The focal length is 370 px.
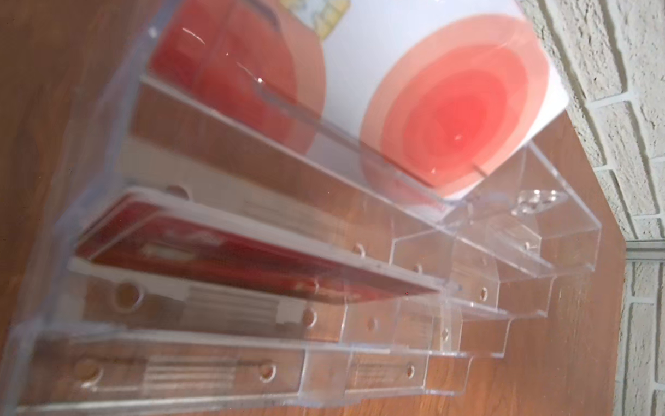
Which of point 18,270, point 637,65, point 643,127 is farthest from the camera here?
point 643,127

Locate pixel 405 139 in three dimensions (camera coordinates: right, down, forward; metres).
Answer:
(0.020, -0.016, 0.097)

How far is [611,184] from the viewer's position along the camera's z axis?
21.35 inches

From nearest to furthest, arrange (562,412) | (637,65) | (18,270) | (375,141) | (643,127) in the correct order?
(375,141) → (18,270) → (637,65) → (562,412) → (643,127)

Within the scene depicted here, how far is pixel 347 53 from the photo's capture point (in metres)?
0.077

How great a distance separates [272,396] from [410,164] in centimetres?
11.5

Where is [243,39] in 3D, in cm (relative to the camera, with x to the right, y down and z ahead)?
(-1.5, -2.7, 7.1)

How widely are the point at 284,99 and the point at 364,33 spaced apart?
0.067 ft

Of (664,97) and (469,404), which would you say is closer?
(469,404)

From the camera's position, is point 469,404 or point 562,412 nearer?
point 469,404

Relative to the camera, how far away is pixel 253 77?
7.7 cm

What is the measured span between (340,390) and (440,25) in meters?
0.162

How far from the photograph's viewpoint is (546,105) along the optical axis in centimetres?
10.1

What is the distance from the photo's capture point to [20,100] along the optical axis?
0.123m

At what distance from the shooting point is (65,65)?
0.427ft

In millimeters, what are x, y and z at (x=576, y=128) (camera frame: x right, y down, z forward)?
(332, -101, 464)

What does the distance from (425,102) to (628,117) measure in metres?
0.487

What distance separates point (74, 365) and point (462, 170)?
0.131 meters

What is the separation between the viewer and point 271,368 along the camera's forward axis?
0.160 metres

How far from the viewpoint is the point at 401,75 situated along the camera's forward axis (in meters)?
0.083

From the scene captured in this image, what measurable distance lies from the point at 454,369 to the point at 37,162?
25.0 cm

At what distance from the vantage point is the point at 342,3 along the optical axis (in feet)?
0.232

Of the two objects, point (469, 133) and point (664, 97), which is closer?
point (469, 133)
